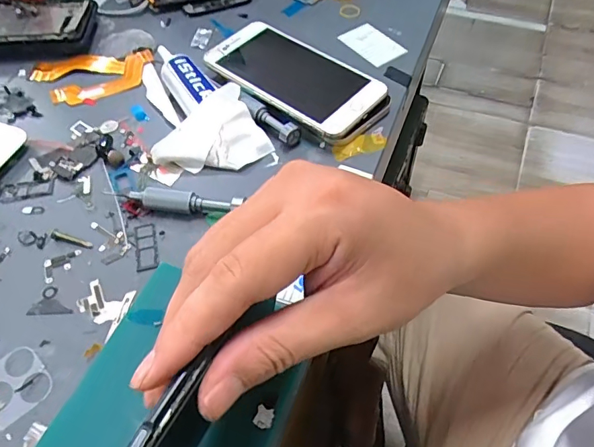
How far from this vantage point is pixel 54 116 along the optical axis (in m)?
0.402

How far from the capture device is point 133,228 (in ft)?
1.085

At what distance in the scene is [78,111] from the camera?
40.4cm

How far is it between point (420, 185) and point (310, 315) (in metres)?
1.185

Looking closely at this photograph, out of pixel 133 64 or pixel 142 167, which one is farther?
pixel 133 64

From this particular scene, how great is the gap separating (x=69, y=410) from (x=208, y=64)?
0.295m

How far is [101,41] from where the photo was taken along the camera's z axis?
470 millimetres

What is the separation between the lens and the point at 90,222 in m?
0.334

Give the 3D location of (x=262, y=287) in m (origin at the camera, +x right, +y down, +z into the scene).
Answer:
(-0.013, 0.024, 0.174)

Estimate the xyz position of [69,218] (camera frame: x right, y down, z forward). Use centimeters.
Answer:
(-16.4, -0.4, 33.6)

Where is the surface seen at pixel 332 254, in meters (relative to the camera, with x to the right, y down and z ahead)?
(0.014, 0.012, 0.181)

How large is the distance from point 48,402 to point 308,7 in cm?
43.4

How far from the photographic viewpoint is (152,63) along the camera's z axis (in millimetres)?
440

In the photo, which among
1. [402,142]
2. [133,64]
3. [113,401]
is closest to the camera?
[113,401]

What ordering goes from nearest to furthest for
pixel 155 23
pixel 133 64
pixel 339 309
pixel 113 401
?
pixel 339 309 < pixel 113 401 < pixel 133 64 < pixel 155 23

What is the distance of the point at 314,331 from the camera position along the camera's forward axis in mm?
184

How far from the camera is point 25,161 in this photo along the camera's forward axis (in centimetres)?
36.8

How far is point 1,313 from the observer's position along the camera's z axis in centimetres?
29.3

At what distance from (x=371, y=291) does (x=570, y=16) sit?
2.128 m

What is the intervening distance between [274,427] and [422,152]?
1.234 metres

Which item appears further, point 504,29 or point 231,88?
point 504,29

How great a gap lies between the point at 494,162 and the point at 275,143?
1158mm

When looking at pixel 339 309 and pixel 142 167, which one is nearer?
pixel 339 309
